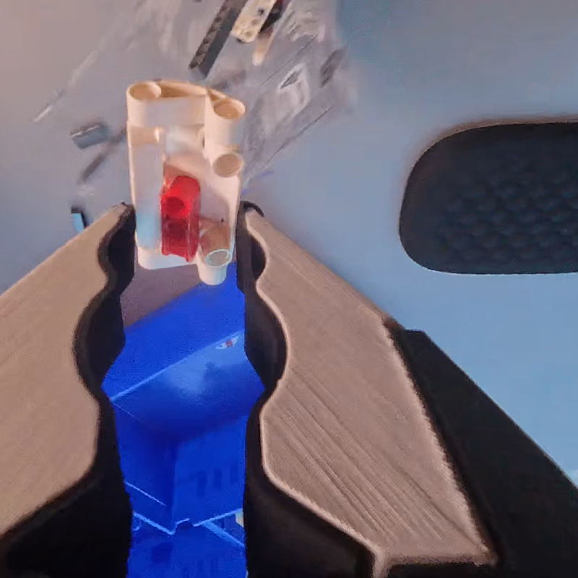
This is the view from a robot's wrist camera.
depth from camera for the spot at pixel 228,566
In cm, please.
Its depth is about 77.4 centimeters.

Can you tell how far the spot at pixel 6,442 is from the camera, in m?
0.071 meters, roughly.

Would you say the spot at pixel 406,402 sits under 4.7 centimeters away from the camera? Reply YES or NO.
NO

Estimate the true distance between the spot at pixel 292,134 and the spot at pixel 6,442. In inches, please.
Around 14.0 inches, point to point.

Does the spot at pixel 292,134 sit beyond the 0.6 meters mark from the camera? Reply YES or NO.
NO

